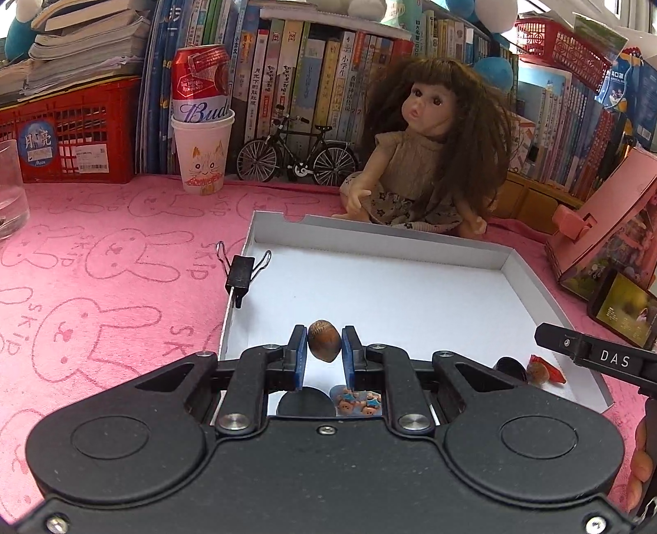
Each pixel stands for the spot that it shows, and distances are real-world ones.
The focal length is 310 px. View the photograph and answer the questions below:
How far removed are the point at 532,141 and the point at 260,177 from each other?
0.456m

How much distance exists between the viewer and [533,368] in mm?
204

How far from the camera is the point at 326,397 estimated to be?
166 millimetres

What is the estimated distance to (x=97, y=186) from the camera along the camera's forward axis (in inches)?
13.05

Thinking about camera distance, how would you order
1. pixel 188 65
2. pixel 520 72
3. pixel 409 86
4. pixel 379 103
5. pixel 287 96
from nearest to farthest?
1. pixel 188 65
2. pixel 409 86
3. pixel 379 103
4. pixel 287 96
5. pixel 520 72

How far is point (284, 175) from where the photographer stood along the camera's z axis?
40.9cm

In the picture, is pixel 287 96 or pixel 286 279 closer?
pixel 286 279

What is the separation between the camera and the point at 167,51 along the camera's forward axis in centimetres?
28.2

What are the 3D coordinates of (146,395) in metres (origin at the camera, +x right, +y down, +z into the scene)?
(-0.046, 0.034, 0.062)

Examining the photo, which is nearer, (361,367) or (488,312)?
(361,367)

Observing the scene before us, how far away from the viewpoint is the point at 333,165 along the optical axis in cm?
41.6

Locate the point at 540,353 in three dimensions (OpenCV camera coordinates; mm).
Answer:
(209, 92, 236)

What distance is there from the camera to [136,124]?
0.338 metres

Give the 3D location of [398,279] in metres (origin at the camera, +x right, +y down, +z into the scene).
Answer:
(0.069, 0.019, 0.287)

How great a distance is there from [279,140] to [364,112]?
12.5 centimetres

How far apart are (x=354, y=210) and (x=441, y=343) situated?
0.155 meters

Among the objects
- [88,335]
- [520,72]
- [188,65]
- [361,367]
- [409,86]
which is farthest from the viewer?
[520,72]

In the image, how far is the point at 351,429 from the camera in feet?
0.192

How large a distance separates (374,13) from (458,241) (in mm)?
334

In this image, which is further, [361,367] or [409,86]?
[409,86]

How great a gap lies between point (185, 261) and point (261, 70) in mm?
276

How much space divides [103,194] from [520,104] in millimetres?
677

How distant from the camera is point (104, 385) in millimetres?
142
